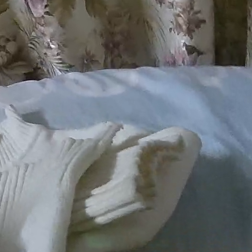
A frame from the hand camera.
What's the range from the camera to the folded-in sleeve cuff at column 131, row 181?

11.9 cm.

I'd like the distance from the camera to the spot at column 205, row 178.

20.8 cm.

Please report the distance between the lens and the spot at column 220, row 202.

19.1 cm.

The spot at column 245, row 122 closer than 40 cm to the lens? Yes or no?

Yes.

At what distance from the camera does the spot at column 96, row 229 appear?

11.6 cm.

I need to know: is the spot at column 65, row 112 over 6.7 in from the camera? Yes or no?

Yes.

